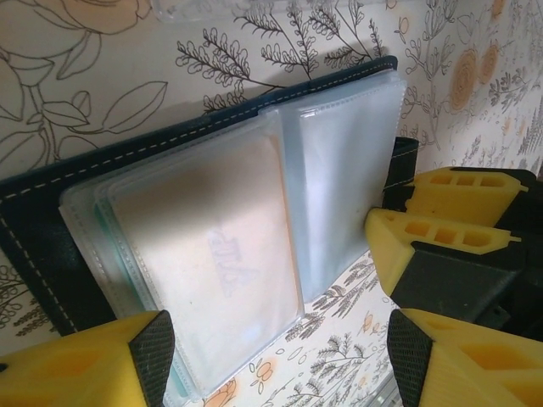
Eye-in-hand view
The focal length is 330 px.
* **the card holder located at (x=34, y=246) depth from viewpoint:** 8 centimetres.
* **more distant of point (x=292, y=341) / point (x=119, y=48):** Point (x=292, y=341).
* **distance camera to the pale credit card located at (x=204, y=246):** 10 centimetres.
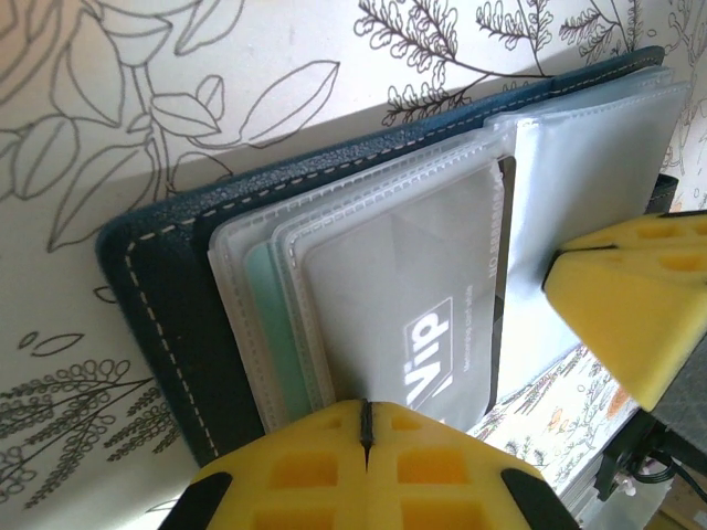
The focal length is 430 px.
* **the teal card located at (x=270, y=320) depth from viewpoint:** 7 centimetres.
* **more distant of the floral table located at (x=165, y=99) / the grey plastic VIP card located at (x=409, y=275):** The grey plastic VIP card.
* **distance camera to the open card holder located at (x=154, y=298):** 6 centimetres.
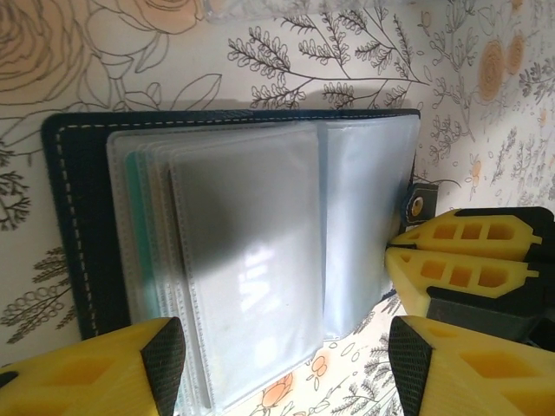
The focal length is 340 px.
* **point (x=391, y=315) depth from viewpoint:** 21 centimetres.
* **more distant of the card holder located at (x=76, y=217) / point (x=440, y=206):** Point (x=440, y=206).
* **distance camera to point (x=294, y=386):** 16 centimetres.
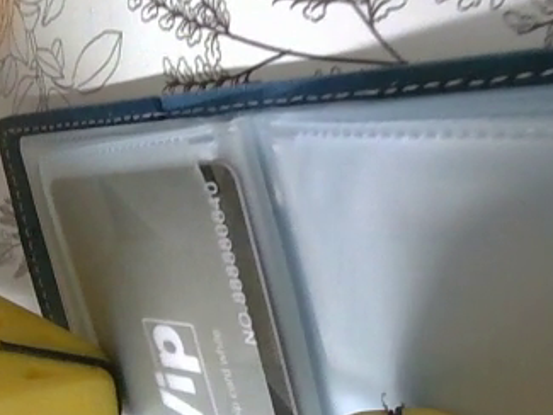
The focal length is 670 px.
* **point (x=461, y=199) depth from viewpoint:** 7 centimetres.
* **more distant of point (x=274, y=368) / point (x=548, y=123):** Point (x=274, y=368).
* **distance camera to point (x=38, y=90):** 15 centimetres.
